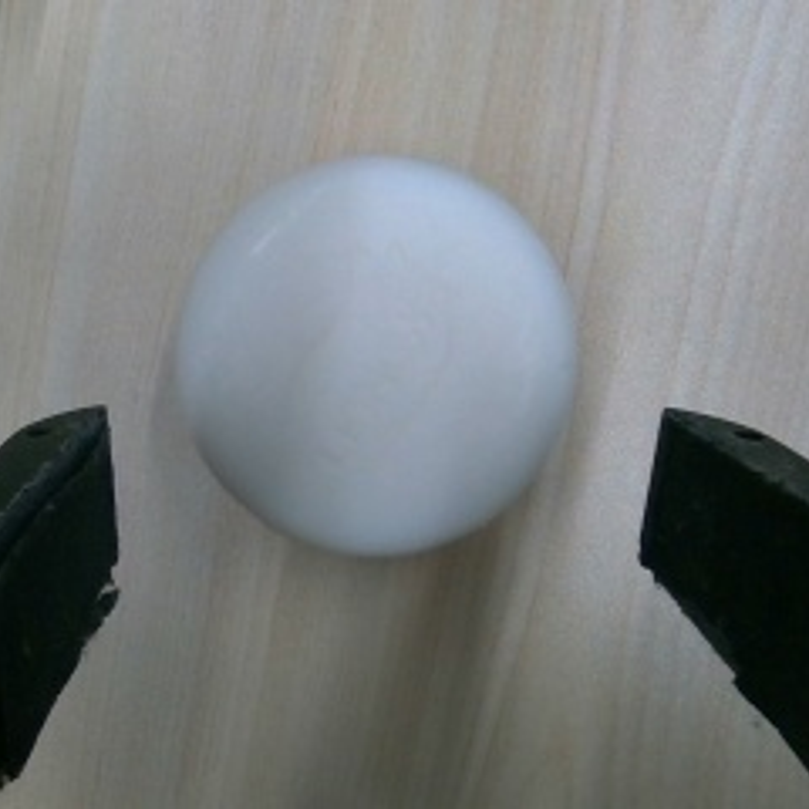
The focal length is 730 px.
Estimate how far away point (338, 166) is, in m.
0.12
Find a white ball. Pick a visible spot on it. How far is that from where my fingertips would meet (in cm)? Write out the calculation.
Where the fingertips would meet: pixel (379, 453), depth ~ 11.4 cm
White ball: pixel (379, 355), depth ~ 11.3 cm
Forward = object depth - fingertip depth = 11.3 - 11.4 = -0.1 cm
Right of the fingertips ~ 0.0 cm
Down from the fingertips ~ -1.5 cm
Distance = sqrt(forward**2 + right**2 + down**2) = sqrt((-0.1)**2 + 0.0**2 + (-1.5)**2) = 1.5 cm
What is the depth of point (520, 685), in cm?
15.0
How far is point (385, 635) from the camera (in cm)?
15.2
